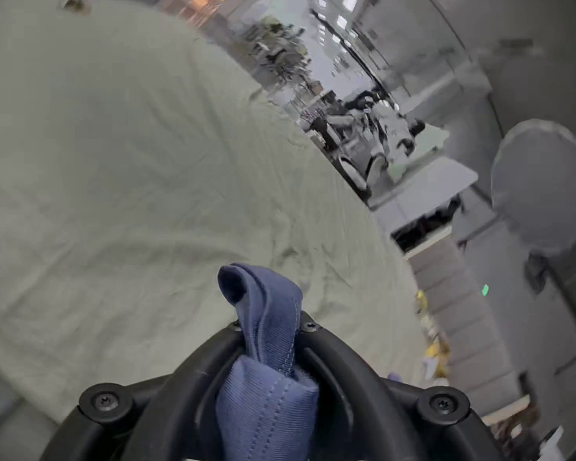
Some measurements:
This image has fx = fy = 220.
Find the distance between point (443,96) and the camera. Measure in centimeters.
The camera is 434.4 cm from point (443,96).
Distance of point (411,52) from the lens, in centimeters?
Approximately 505.7 cm.
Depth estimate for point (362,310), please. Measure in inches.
I'd say 18.9 in.
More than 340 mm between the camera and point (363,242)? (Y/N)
Y.
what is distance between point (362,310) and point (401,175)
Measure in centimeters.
~389.5 cm
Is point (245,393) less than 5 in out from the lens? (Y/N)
Y.
